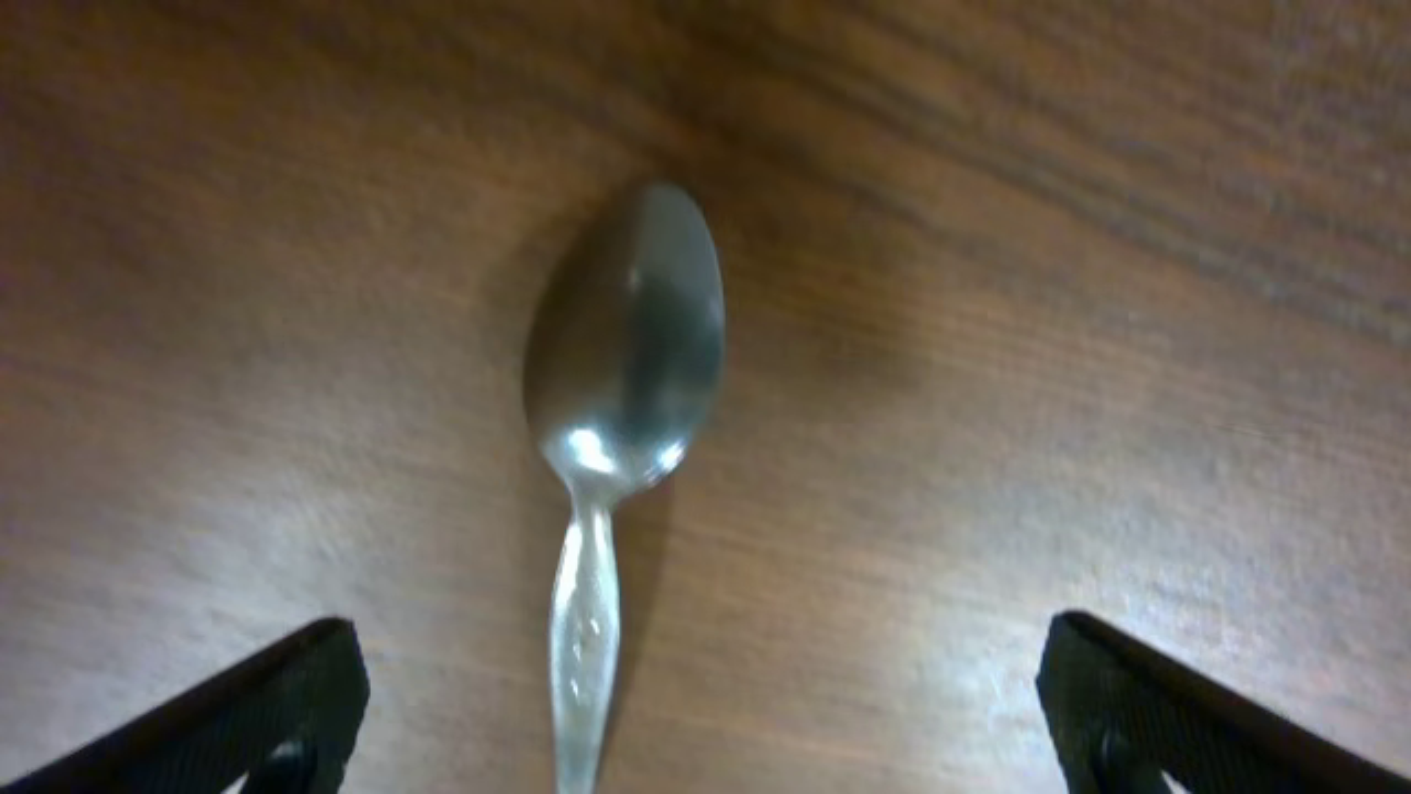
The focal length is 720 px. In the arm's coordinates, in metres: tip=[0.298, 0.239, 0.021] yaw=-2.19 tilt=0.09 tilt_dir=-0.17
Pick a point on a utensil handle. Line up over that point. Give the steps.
Utensil handle: pixel (585, 618)
Where the gripper would land: (709, 525)
Error right in the image: about -0.020 m
Error up in the image: about -0.013 m
Image right, in the arm's axes = (cos(yaw), sin(yaw)) = (cos(-2.19), sin(-2.19)) = (-0.580, -0.814)
Image up, in the arm's axes = (-sin(yaw), cos(yaw)) = (0.814, -0.580)
Move = error right * image right + error up * image up = -0.020 * (-0.580, -0.814) + (-0.013) * (0.814, -0.580) = (0.001, 0.024) m
New position = tip + move = (0.298, 0.239) + (0.001, 0.024) = (0.299, 0.263) m
Distance to move = sqrt(0.001^2 + 0.024^2) = 0.024 m
Lined up before moving (within 0.02 m)? 0.024 >= 0.02, so no
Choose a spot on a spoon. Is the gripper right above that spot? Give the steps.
Spoon: pixel (625, 353)
Where the gripper would land: (709, 525)
Error right in the image: about -0.012 m
Error up in the image: about 0.036 m
Image right, in the arm's axes = (cos(yaw), sin(yaw)) = (cos(-2.19), sin(-2.19)) = (-0.580, -0.814)
Image up, in the arm's axes = (-sin(yaw), cos(yaw)) = (0.814, -0.580)
Move = error right * image right + error up * image up = -0.012 * (-0.580, -0.814) + 0.036 * (0.814, -0.580) = (0.036, -0.011) m
New position = tip + move = (0.298, 0.239) + (0.036, -0.011) = (0.334, 0.228) m
Distance to move = sqrt(0.036^2 + (-0.011)^2) = 0.038 m
Lined up (within 0.02 m)? 0.038 >= 0.02, so no
